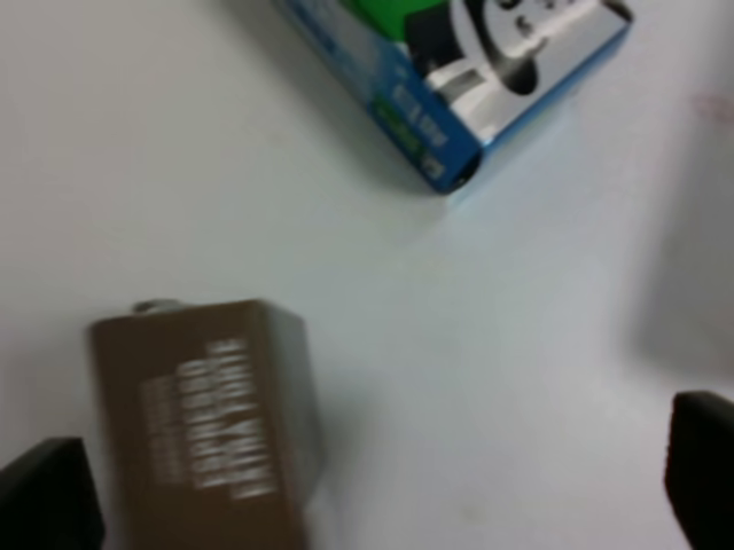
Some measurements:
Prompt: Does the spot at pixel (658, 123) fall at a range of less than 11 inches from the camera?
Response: yes

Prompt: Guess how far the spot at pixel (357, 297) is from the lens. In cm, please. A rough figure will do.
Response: Estimated at 19 centimetres.

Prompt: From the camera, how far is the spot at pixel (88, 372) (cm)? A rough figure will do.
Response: Looks like 18 centimetres.

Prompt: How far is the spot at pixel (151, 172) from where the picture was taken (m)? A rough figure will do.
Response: Maybe 0.18 metres.

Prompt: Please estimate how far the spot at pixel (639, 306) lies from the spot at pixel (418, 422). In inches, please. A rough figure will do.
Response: Around 3 inches.

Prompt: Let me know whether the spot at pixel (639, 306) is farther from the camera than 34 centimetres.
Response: no

